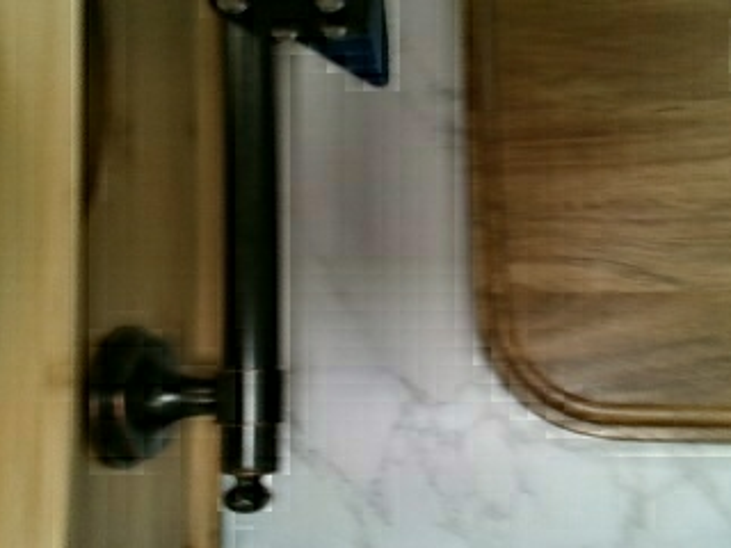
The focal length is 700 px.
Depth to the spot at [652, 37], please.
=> 31.7 cm.
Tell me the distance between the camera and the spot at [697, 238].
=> 30.3 cm from the camera.
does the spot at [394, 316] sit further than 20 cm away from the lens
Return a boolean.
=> true
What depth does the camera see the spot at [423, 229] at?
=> Looks like 34.2 cm.
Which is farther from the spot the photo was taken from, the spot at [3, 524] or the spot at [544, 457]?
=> The spot at [544, 457] lies farther out.
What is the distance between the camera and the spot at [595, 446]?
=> That's 31.5 cm.
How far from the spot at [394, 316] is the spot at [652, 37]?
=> ~17.7 cm
